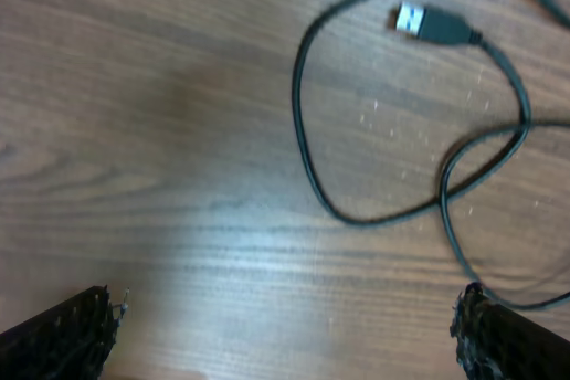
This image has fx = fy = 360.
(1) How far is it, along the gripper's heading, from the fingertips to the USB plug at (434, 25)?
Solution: approximately 12.5 cm
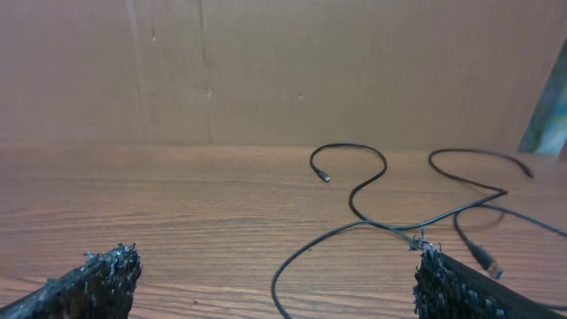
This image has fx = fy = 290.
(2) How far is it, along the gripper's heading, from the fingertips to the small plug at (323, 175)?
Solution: approximately 38.2 cm
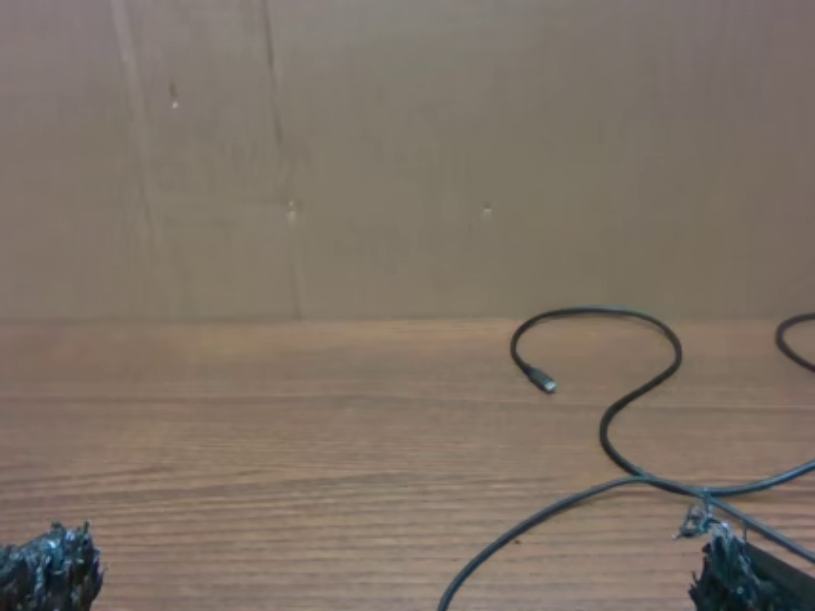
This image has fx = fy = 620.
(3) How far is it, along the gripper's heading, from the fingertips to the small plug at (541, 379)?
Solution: approximately 37.4 cm
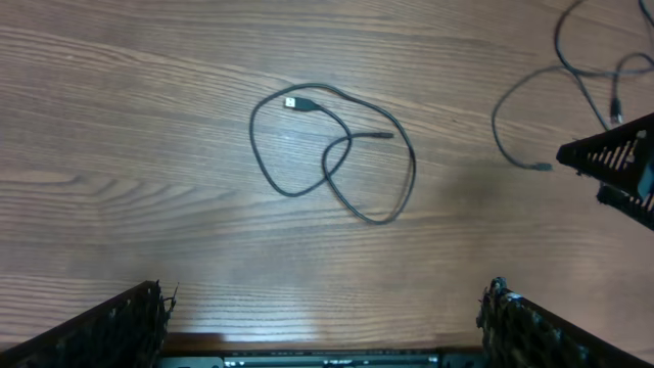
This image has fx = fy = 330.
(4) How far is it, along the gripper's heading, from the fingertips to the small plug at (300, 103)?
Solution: approximately 38.1 cm
